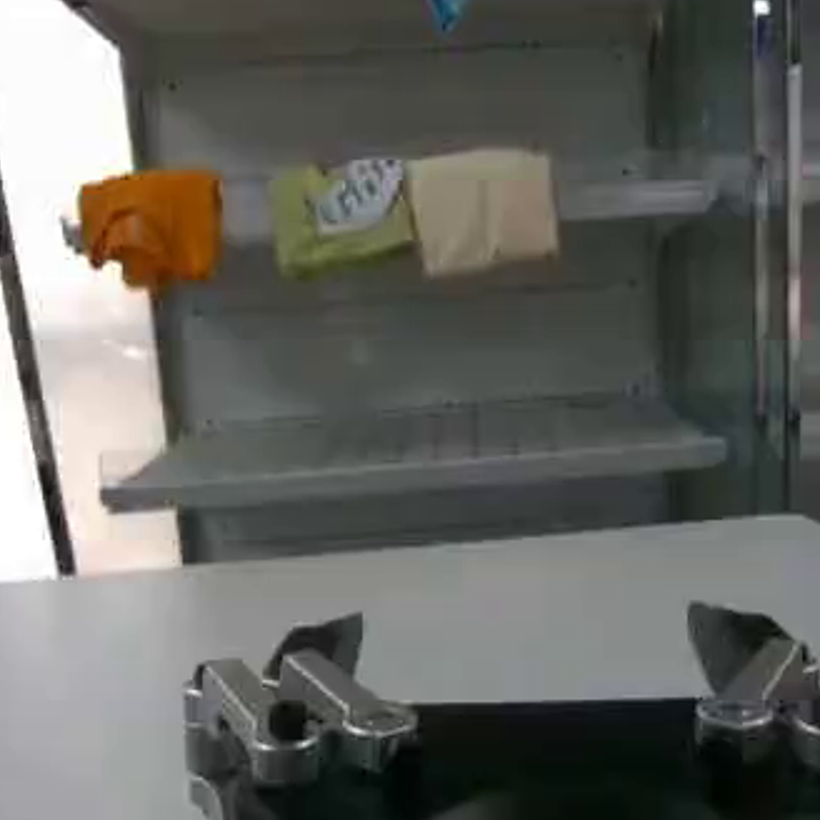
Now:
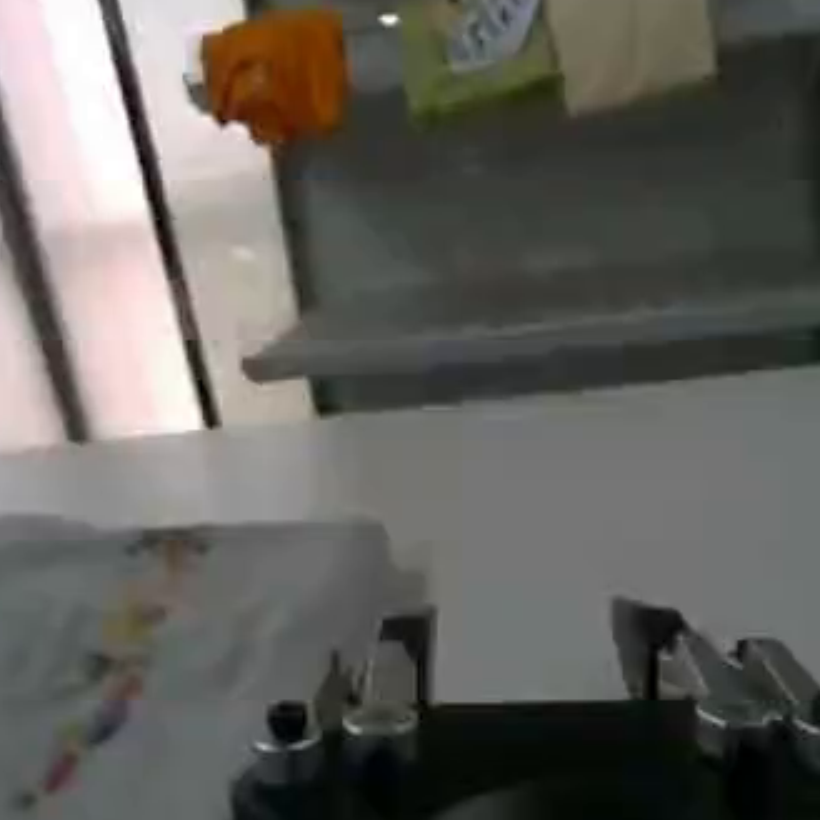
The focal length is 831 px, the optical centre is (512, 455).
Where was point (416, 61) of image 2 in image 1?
[286, 222]
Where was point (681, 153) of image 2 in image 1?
[535, 308]
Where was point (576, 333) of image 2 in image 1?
[429, 473]
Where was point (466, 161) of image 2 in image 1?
[337, 304]
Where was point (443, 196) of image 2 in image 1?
[314, 335]
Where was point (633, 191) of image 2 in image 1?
[493, 339]
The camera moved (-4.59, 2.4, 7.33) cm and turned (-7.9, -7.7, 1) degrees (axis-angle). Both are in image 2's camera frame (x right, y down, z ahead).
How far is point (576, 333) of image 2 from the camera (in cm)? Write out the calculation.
Match in image 1: (429, 473)
Lens distortion: small
With the camera's turn undone = (429, 473) rotated by (7.9, 7.7, -1) degrees = (540, 358)
Parallax in x = 540 - 576 = -36 px
Pixels from centre = 540 - 512 = 28 px
Depth = (focal length * move right - pixels from centre * move ahead) / parallax = (831 * (-4.59) - 28 * 7.33) / (-36) = (-3814.29 - 205.24) / (-36) = -4019.53 / (-36) = 111.7 cm
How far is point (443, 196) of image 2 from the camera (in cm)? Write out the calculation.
Match in image 1: (314, 335)
Lens distortion: small
With the camera's turn undone = (314, 335) rotated by (7.9, 7.7, -1) degrees = (422, 222)
Parallax in y = 222 - 196 = 26 px
Pixels from centre = 222 - 455 = -233 px
Depth = (focal length * move down - pixels from centre * move ahead) / parallax = (831 * 2.4 - (-233) * 7.33) / 26 = (1994.4 - (-1707.89)) / 26 = 3702.29 / 26 = 142.4 cm
